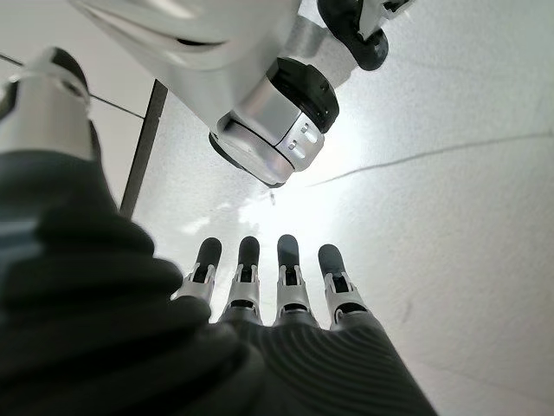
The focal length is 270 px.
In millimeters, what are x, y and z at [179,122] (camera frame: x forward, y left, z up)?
(551, 159, 140)

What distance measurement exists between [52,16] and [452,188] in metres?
0.690

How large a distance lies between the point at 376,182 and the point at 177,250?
434 mm

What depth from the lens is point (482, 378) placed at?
576 mm

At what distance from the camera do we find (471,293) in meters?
0.570

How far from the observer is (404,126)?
1.853 feet

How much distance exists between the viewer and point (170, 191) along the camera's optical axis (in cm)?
55.9

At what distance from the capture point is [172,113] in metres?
0.549

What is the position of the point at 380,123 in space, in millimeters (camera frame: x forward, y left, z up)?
(565, -249, 140)

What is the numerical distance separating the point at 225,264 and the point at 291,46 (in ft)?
1.523

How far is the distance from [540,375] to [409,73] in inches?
26.69

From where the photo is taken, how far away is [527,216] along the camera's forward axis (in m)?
0.557

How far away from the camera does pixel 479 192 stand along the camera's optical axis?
56.3 centimetres

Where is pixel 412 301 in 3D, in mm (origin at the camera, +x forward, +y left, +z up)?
(580, -320, -227)

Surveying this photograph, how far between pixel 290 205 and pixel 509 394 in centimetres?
59.7

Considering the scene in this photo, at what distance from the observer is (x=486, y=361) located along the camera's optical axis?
57.4 centimetres

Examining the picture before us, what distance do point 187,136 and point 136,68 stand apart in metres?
0.148

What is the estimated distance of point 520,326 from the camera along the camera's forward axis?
0.567 metres
